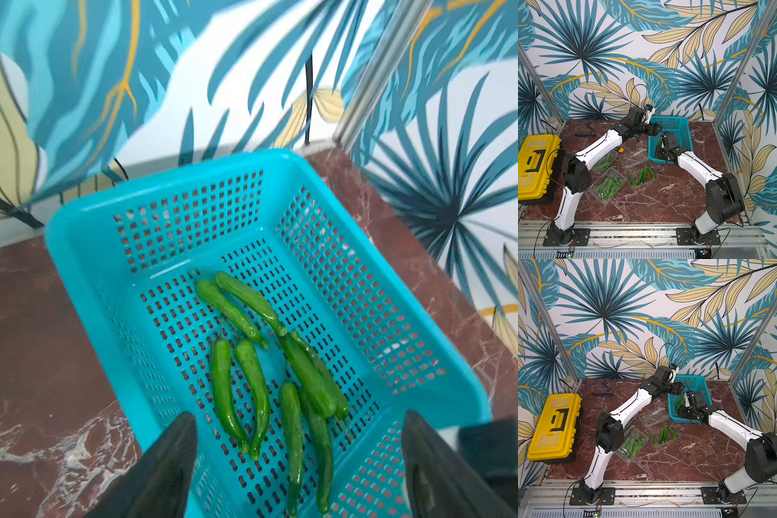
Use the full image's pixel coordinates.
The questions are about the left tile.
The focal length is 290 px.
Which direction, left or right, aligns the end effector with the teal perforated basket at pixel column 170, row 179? left
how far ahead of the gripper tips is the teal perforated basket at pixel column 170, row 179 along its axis about 0.216 meters
